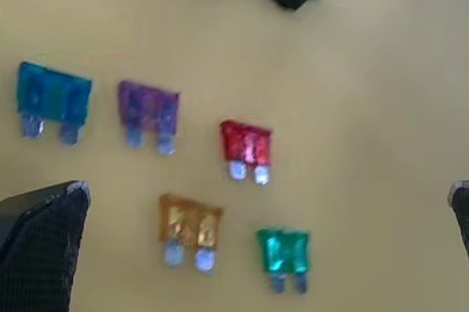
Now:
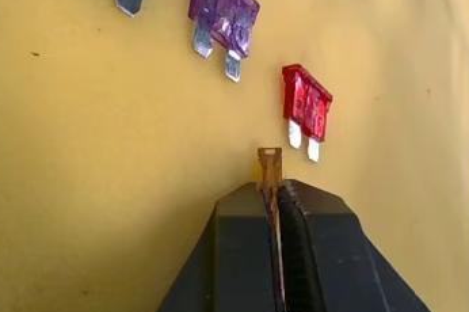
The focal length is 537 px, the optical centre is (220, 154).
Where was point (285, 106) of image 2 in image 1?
[225, 152]
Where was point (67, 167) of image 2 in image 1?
hidden
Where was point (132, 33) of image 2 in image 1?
[78, 156]
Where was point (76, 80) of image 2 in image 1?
hidden
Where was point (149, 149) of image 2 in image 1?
[103, 228]
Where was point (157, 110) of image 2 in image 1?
[106, 200]
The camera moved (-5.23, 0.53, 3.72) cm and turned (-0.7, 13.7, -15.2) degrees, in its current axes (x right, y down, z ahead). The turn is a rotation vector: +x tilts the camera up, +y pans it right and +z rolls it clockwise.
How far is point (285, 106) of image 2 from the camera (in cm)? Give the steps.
In image 1: (225, 152)
Lens distortion: small
With the camera's turn undone = (225, 152) rotated by (0.7, -13.7, 15.2) degrees = (97, 129)
Disparity in x = 97 - 285 = -188 px
Pixels from centre = 97 - 220 = -123 px
Depth = (focal length × move right - pixels from centre × move ahead) / disparity = (537 × (-5.23) - (-123) × 3.72) / (-188) = (-2808.51 - (-457.56)) / (-188) = -2350.95 / (-188) = 12.5 cm
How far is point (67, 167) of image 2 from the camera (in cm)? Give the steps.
In image 1: hidden, so can't triangulate
Depth ≈ 7.2 cm
